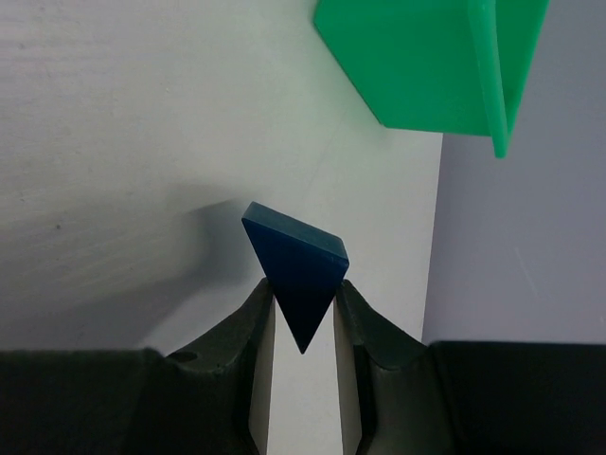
Lateral shift needed to align the end effector with the blue roof-shaped block seen at x=295, y=258? Use a full sentence. -> The left/right gap between the gripper fingers and the blue roof-shaped block seen at x=295, y=258 measures 0.4 cm left.
